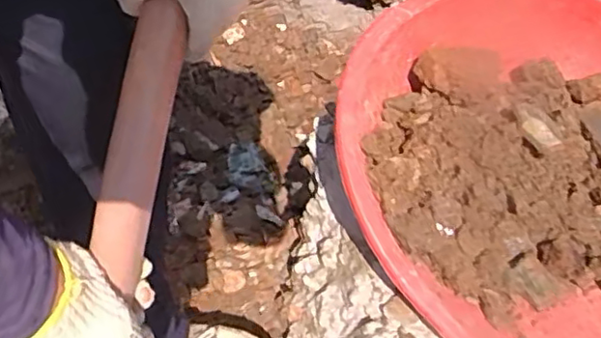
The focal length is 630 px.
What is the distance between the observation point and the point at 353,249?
28.40 inches

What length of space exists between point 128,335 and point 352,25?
6.929ft

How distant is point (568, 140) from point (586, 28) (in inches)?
8.29

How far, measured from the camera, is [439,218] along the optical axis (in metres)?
0.642

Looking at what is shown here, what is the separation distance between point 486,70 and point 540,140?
0.142m

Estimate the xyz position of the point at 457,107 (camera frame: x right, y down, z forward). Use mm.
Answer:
(166, -67, 673)

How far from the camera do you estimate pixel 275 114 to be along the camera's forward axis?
1.971 metres

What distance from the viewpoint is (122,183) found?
42.3 cm

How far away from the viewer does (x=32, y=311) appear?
0.358 m

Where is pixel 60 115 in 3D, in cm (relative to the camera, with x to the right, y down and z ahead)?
(-20.1, -4.5, 51.4)

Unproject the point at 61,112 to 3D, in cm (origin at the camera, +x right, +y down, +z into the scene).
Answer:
(-19.9, -4.7, 51.1)

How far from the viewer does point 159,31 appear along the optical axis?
1.344 feet

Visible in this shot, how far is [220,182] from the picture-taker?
5.748 ft

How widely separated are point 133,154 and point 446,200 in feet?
1.140

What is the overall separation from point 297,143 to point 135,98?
5.034 feet

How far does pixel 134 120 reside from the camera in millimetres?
420

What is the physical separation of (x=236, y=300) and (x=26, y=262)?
61.3 cm

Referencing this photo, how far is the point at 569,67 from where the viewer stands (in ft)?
2.655
